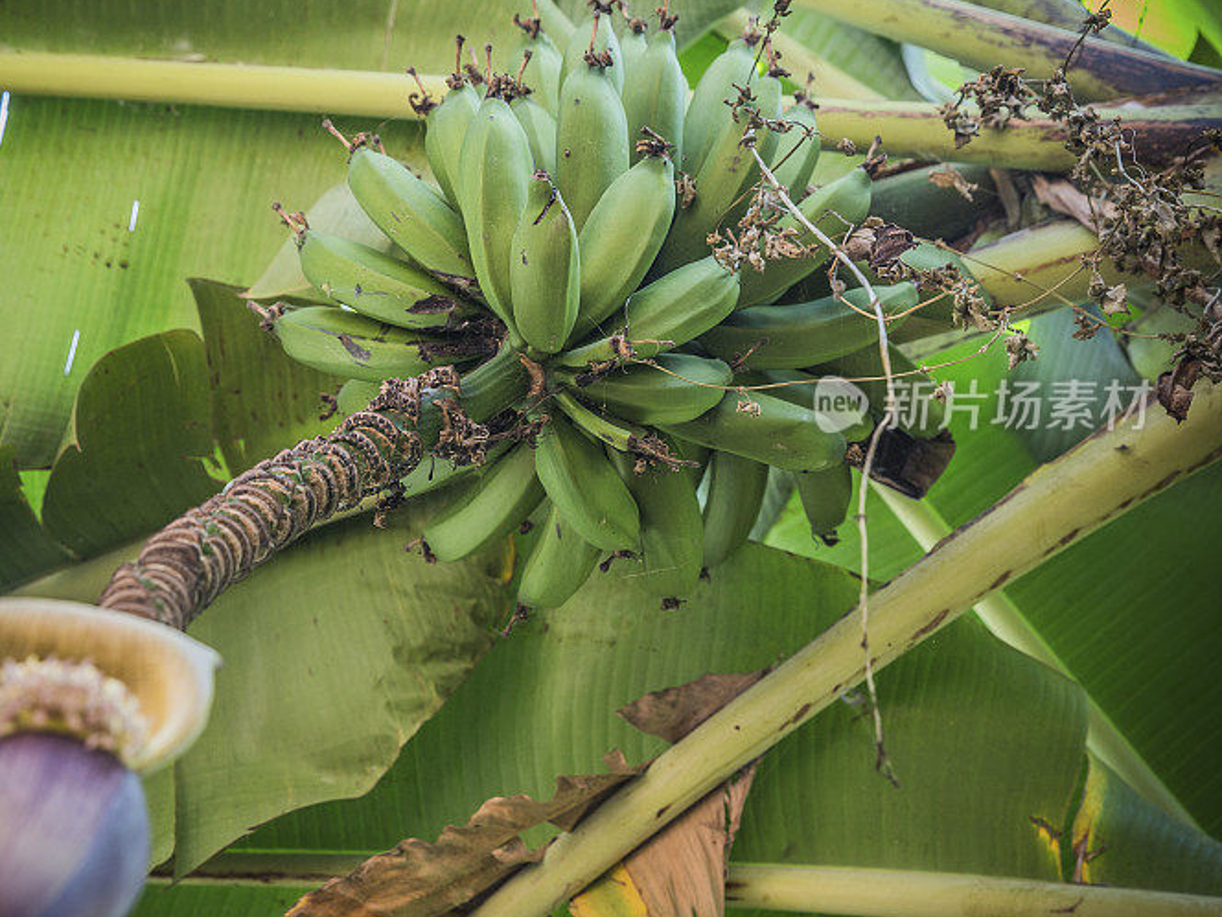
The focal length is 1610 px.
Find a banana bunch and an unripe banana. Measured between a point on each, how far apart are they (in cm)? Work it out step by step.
Banana bunch: at (604, 299), depth ≈ 97.6 cm
Unripe banana: at (494, 196), depth ≈ 94.5 cm
Offset across the image ≈ 8.9 cm
Depth offset = 97.6 - 94.5 = 3.1 cm
Total distance = √(offset across the image² + depth offset²) = √(8.9² + 3.1²) = 9.4 cm
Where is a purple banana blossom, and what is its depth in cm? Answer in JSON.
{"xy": [13, 864], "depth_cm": 61.7}
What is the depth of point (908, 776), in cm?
120.3
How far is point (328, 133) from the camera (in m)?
1.303
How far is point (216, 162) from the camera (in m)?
1.308
